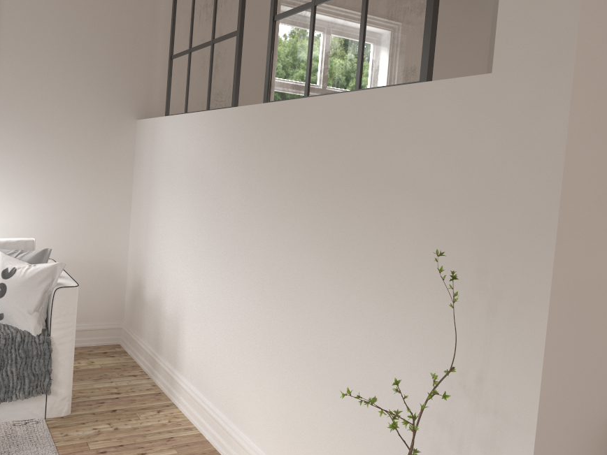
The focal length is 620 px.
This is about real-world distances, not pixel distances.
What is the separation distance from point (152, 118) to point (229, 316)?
5.39ft

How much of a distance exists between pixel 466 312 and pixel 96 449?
1.89 meters

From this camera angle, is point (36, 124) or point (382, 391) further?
point (36, 124)

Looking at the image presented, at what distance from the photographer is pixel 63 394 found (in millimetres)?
2996

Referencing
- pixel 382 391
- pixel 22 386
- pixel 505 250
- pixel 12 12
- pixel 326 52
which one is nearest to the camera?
pixel 505 250

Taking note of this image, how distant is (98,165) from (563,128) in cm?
335

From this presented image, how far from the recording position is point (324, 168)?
213 cm

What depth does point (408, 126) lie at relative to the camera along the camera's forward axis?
1.76 meters

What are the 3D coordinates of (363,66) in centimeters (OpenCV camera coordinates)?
(21, -56, 215)

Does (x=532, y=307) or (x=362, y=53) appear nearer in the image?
(x=532, y=307)

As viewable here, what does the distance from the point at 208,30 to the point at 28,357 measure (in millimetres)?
1931

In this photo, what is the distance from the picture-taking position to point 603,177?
139 centimetres

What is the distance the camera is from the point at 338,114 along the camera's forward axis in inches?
81.4

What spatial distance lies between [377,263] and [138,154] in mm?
2675

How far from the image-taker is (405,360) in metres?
1.74

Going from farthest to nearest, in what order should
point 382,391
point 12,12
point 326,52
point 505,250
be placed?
1. point 12,12
2. point 326,52
3. point 382,391
4. point 505,250

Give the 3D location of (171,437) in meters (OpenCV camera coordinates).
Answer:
(-0.61, 0.97, 2.88)

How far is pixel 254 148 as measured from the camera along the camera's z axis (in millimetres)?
2608

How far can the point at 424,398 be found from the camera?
167 centimetres

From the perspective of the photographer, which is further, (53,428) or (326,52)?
(53,428)

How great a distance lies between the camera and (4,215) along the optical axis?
3815mm

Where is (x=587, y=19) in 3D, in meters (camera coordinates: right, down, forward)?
(0.60, -0.44, 1.31)

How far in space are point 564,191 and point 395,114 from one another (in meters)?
0.61
